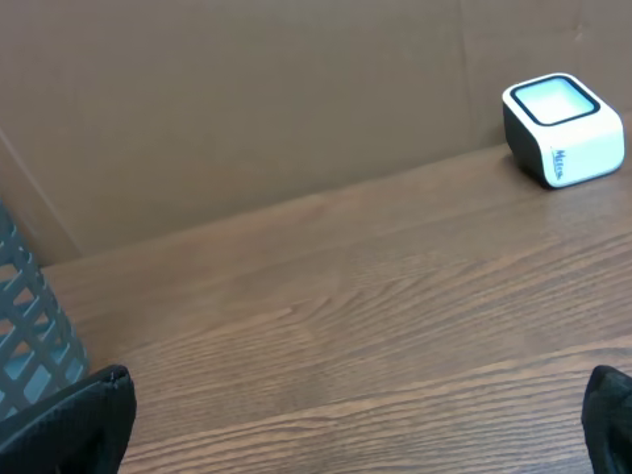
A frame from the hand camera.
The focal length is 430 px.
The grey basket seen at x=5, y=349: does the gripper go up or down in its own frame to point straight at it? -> To aim directly at the grey basket seen at x=5, y=349, the end effector must shift, in its own frame, down.
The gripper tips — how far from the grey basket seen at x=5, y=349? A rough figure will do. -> The gap from the gripper tips to the grey basket is around 0.28 m.
